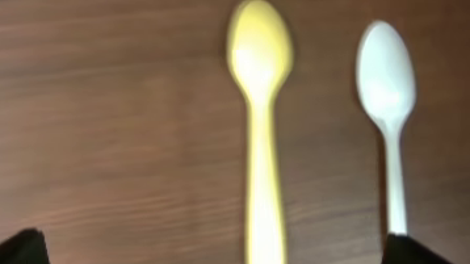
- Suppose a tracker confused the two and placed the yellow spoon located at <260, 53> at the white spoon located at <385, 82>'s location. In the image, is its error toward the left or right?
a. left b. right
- b
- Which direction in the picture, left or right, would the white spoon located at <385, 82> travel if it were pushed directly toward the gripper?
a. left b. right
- a
